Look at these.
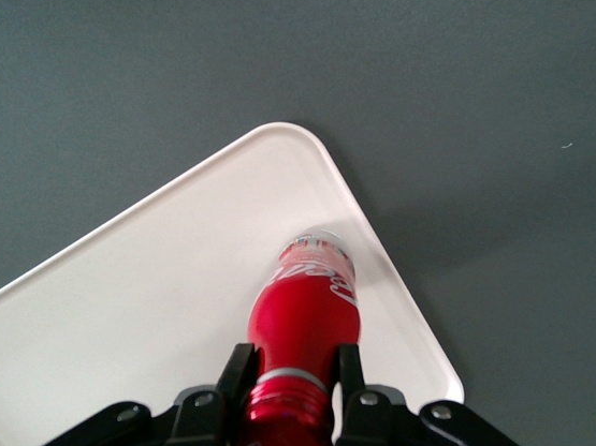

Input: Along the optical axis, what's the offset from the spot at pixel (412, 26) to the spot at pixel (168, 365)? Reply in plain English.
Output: The spot at pixel (168, 365) is farther by 6.7 cm.
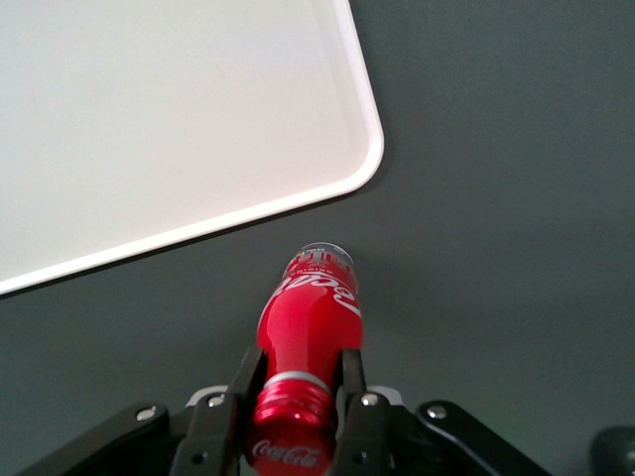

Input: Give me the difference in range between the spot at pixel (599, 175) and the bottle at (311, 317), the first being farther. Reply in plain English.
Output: Depth difference is 12.9 cm.
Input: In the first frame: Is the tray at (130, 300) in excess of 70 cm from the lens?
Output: Nope
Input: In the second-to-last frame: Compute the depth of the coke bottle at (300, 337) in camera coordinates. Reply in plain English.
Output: The camera is 13.8 cm from the coke bottle at (300, 337).
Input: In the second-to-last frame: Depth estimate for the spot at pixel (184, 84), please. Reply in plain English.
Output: 28.2 cm from the camera.
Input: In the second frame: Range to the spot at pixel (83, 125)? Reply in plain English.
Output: I'd say 27.1 cm.
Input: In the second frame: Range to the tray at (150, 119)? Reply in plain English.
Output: Maybe 27.1 cm.
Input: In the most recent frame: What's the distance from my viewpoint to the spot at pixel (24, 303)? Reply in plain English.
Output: Looks like 29.5 cm.
